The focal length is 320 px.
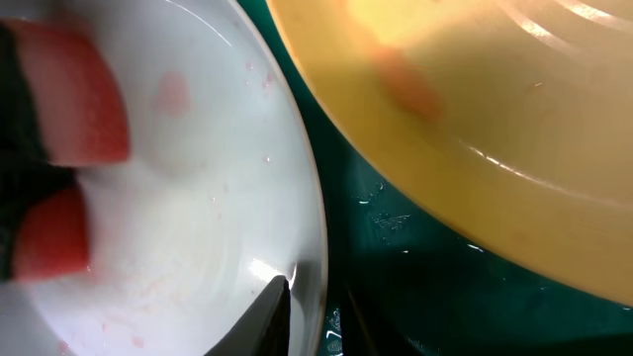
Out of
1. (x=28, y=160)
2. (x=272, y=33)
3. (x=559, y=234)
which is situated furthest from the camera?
(x=28, y=160)

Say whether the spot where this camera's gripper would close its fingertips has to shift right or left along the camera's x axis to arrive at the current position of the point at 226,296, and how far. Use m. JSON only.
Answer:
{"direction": "left", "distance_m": 0.030}

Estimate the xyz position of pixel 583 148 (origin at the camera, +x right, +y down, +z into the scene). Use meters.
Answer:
(0.059, -0.006, 0.070)

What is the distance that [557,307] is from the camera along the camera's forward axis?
7.9 centimetres

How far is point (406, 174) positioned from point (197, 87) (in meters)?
0.074

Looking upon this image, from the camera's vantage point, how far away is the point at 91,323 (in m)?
0.142

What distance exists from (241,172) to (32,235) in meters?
0.089

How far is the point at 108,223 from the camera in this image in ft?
0.433

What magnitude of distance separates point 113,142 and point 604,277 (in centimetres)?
14.9

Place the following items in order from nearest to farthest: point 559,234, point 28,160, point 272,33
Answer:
point 559,234 → point 272,33 → point 28,160

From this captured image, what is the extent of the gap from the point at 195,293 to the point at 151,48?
8.8 cm

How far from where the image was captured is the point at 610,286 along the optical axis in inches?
2.41

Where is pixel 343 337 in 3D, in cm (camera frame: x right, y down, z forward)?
(0.8, 4.5, 9.0)

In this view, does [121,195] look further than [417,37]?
Yes

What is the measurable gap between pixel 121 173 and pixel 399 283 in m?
0.111

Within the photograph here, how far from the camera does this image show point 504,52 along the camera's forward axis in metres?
0.072

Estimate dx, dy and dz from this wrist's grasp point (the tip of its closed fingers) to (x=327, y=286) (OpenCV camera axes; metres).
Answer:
(0.005, -0.001, 0.003)

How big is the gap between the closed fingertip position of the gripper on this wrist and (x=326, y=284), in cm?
0.5

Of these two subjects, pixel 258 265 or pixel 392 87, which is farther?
pixel 258 265

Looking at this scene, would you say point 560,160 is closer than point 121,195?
Yes

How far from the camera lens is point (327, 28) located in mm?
76

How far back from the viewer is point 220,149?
10.6 cm

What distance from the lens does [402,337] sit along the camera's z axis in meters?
0.060

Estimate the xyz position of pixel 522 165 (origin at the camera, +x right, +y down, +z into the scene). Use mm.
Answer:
(49, -3, 75)

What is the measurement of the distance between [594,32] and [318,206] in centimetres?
7.4

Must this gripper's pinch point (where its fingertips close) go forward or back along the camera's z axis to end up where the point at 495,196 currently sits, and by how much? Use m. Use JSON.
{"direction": "back", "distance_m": 0.021}

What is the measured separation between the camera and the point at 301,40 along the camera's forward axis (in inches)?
2.81
